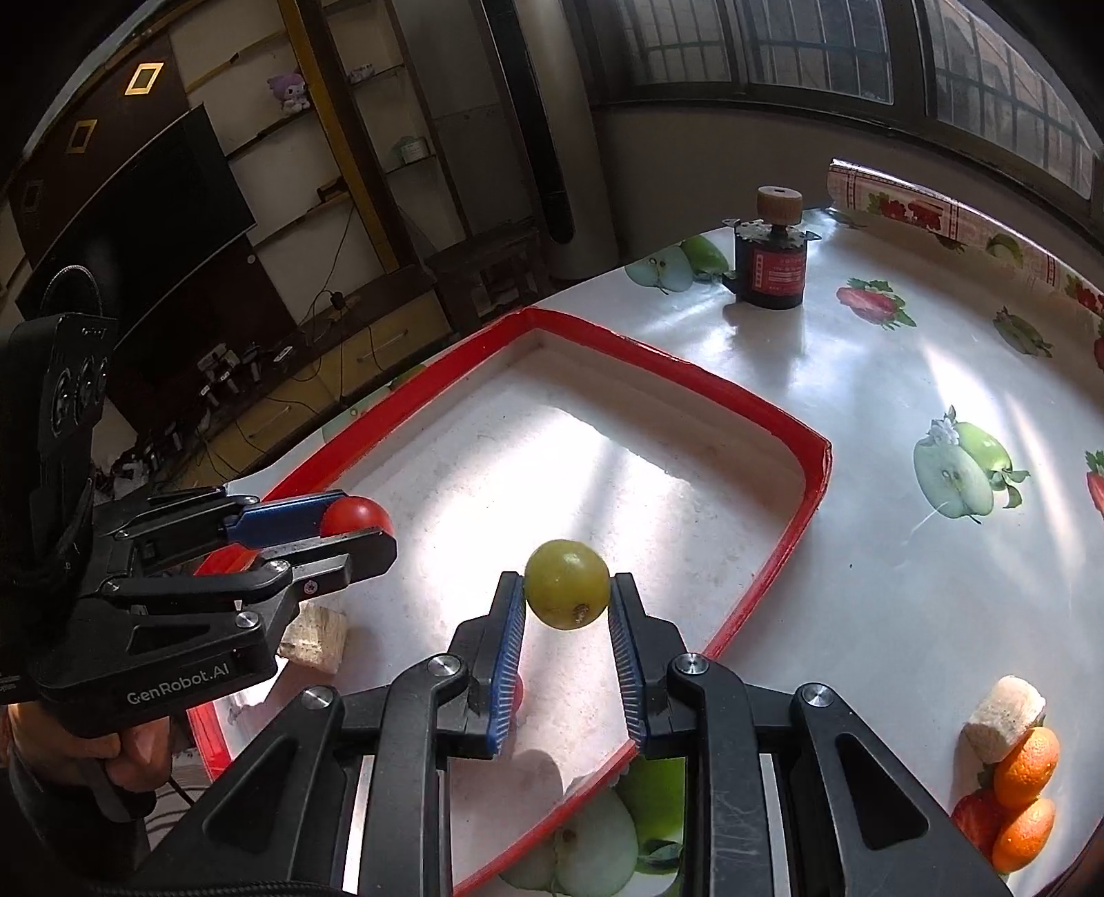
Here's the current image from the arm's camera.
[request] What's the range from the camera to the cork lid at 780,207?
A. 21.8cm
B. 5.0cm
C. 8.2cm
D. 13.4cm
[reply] A
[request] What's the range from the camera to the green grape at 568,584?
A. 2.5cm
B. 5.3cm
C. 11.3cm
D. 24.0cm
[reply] C
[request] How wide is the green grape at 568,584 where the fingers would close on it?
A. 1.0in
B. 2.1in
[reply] A
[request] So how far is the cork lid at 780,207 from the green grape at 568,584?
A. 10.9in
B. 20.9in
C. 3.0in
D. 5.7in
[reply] A
